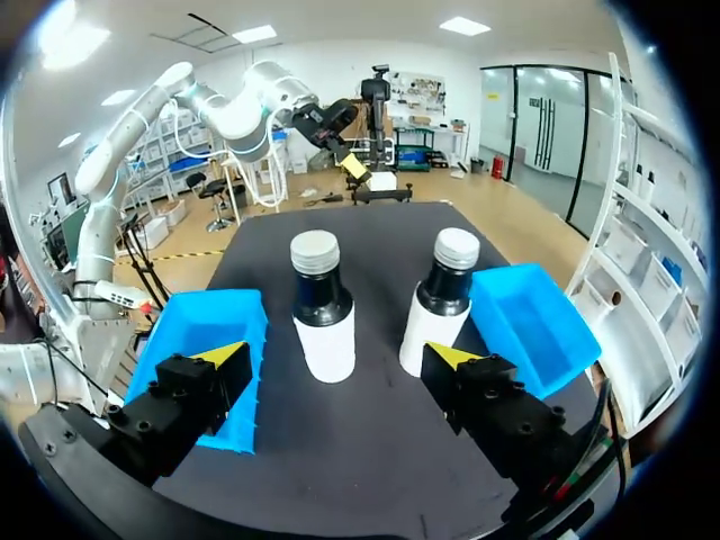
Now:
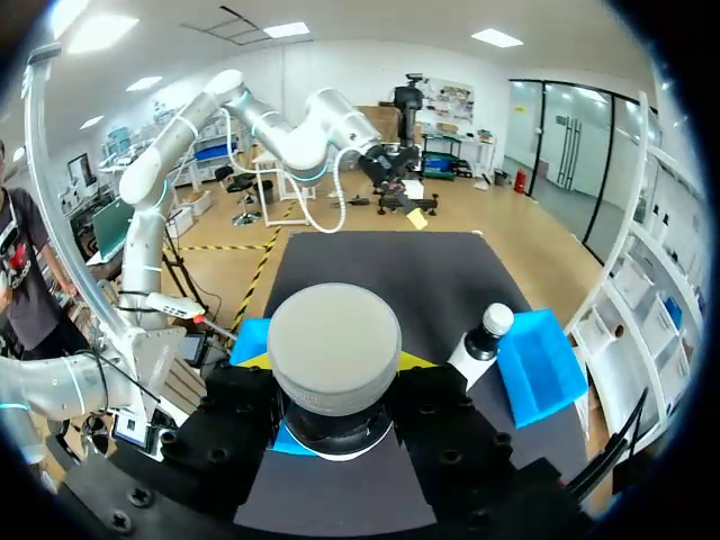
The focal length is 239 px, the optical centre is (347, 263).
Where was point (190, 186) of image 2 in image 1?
[166, 198]
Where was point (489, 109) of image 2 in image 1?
[462, 99]
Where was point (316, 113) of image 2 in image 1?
[251, 83]
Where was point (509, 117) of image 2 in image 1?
[482, 105]
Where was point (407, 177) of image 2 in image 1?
[380, 170]
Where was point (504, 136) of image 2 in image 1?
[478, 125]
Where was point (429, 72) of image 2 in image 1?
[398, 66]
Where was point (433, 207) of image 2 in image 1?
[408, 197]
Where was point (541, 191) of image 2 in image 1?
[519, 176]
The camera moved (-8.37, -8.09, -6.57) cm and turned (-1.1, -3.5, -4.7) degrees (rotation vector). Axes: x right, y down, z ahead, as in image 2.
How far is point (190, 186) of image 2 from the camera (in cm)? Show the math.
In image 1: (166, 198)
Lens distortion: too large to triangulate
Depth ≈ 347.5 cm
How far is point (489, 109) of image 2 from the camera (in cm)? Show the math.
In image 1: (462, 99)
Lens distortion: too large to triangulate
Depth ≈ 324.1 cm
